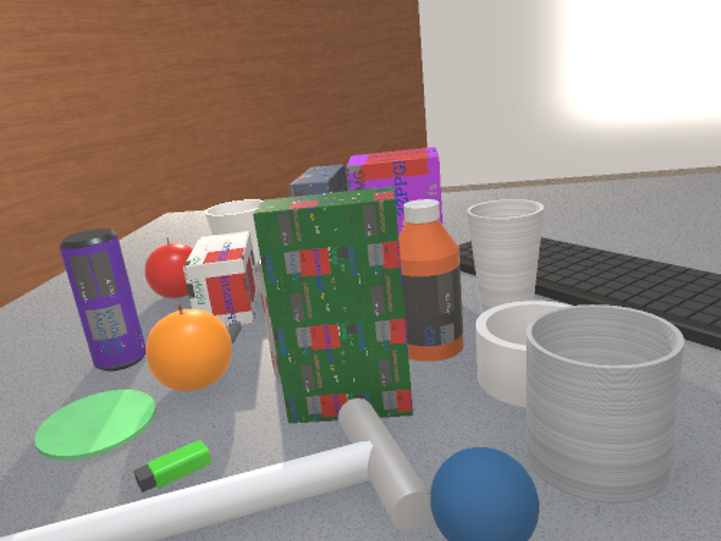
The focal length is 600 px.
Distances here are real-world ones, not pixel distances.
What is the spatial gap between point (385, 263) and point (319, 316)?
6.2 cm

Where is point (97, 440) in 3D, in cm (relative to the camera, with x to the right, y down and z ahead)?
(-20.7, 13.4, 45.5)

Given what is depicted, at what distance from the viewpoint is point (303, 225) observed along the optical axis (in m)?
0.407

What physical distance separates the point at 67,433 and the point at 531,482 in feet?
1.188

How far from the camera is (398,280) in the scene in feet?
1.375

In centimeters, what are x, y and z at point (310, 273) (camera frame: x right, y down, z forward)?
(-3.5, 0.2, 41.8)

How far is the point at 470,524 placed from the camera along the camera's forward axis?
0.299 metres

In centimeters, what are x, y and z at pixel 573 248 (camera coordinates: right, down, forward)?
(25.0, -2.5, 72.5)

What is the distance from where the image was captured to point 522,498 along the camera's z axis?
303 millimetres

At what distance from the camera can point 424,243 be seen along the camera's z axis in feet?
1.659

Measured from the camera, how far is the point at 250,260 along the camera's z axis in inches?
27.38

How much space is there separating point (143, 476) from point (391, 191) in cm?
25.9

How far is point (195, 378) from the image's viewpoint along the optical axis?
495 millimetres

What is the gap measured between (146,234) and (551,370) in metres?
0.911

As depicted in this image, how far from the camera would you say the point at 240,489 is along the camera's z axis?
357 mm

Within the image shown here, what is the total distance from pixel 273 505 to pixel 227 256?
335mm

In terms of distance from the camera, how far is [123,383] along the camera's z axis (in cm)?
55.0

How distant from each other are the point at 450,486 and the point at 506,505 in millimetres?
29
